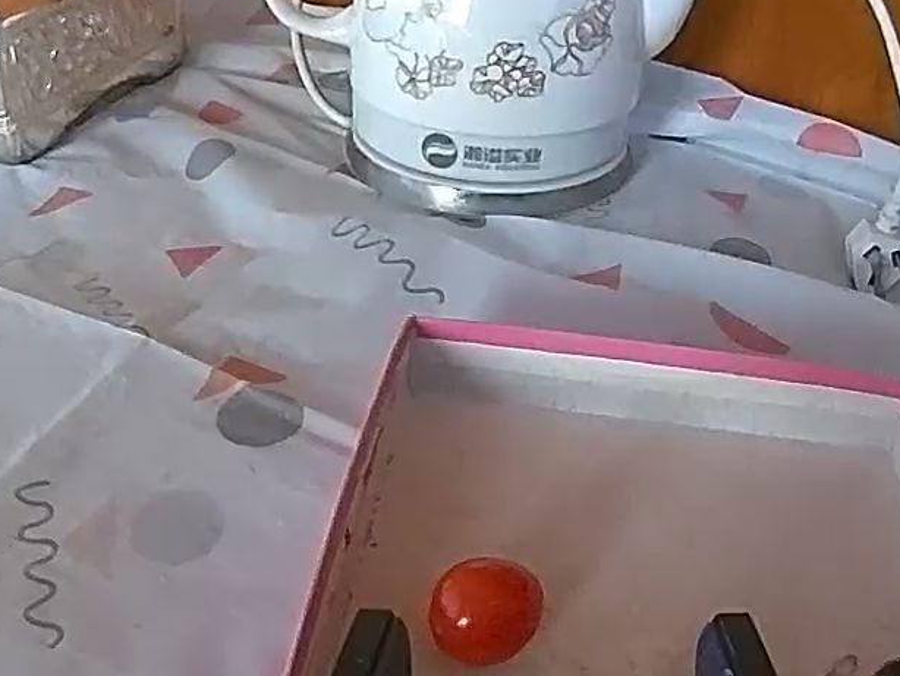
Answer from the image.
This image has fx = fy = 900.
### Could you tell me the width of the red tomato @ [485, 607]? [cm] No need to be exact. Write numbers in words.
three centimetres

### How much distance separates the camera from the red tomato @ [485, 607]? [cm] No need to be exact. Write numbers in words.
twenty-two centimetres

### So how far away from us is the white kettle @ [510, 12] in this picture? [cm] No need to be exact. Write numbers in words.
thirty-six centimetres

